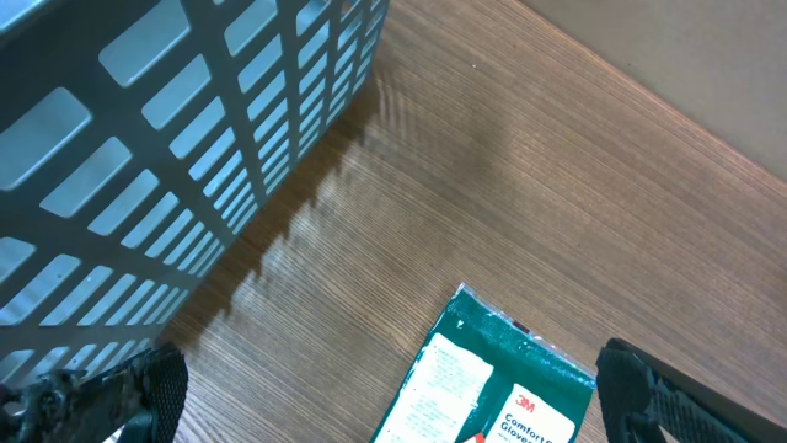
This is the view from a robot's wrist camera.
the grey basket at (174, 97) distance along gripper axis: 6 cm.
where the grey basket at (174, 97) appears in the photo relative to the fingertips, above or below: Above.
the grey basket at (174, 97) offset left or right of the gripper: Left by 7 cm.
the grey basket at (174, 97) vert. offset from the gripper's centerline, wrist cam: Up by 5 cm.
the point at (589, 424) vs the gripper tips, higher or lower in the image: Lower.
